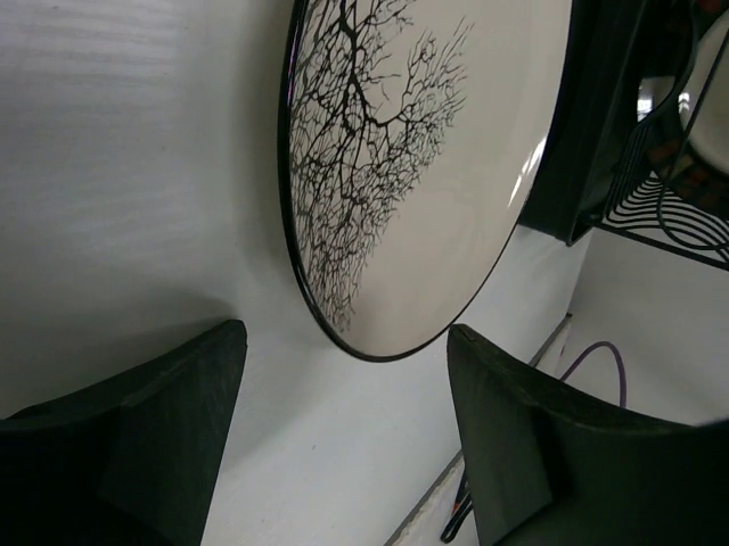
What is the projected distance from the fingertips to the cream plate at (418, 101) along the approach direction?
8.7 cm in the pointing direction.
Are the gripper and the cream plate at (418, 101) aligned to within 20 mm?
no
